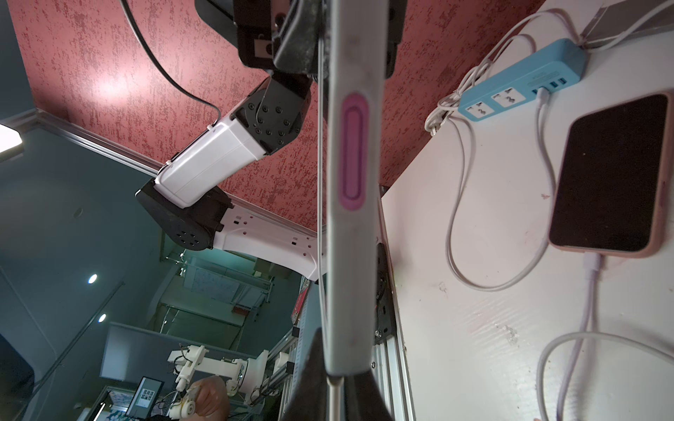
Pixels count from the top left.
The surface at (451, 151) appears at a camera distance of 47.9 cm.
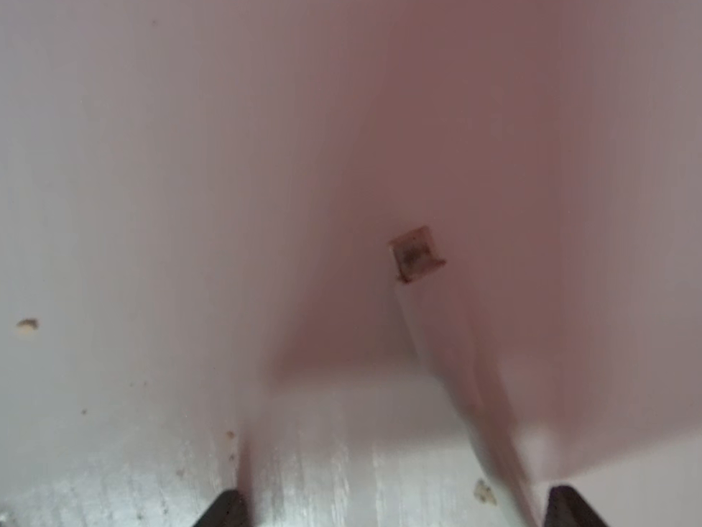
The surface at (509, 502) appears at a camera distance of 10.7 cm.
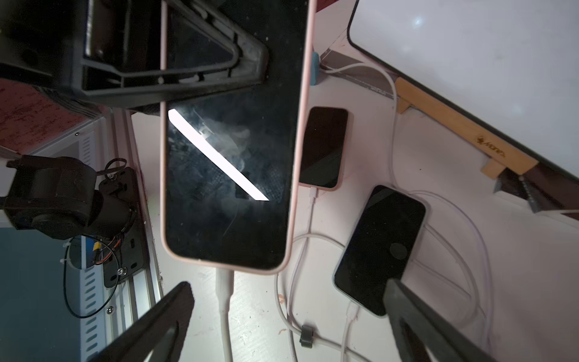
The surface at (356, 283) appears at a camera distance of 26.2 cm.
